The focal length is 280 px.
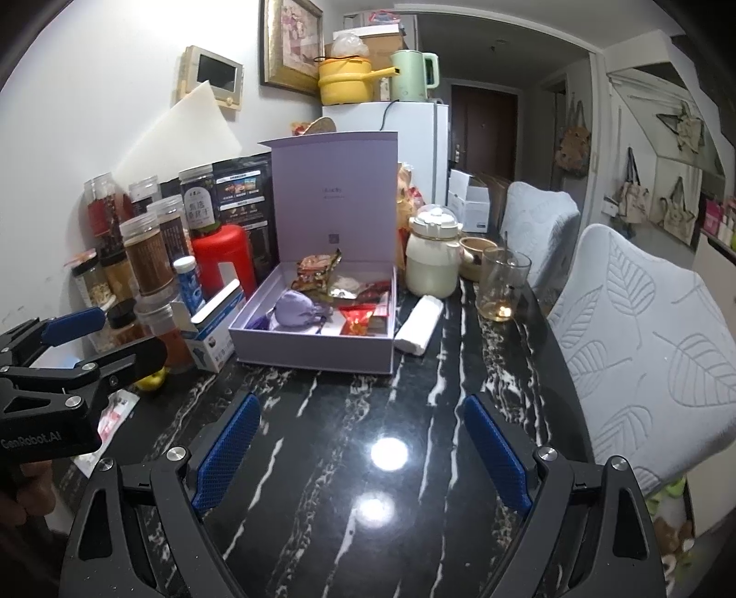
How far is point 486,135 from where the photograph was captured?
9.672 ft

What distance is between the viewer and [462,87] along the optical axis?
2.655m

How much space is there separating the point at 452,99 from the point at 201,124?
3.683m

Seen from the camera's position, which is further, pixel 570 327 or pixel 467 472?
pixel 570 327

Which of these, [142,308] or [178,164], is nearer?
[142,308]

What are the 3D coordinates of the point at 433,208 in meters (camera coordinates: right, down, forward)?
(0.124, -0.184, 0.457)

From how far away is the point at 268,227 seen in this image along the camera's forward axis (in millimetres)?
519

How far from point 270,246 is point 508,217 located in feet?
2.505

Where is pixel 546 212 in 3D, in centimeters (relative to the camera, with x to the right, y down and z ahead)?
(51.5, -28.5, 63.4)

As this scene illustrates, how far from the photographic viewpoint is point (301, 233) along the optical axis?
0.502 meters

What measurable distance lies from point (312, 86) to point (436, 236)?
3.216 feet

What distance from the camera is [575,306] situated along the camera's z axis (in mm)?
408

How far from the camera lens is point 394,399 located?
1.079 ft

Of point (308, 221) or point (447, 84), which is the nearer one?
point (308, 221)

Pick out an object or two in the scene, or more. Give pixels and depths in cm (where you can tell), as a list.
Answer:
- soft purple drawstring pouch (294, 308): 41.8 cm
- white soft roll (422, 324): 41.9 cm
- small carton (213, 332): 35.1 cm
- lilac gift box (313, 349): 35.2 cm
- glass cup (499, 285)
- cream bottle (431, 262): 45.8 cm

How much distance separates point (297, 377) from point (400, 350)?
149 mm

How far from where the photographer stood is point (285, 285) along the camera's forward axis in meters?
0.551

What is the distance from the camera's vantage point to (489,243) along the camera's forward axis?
56.6 cm
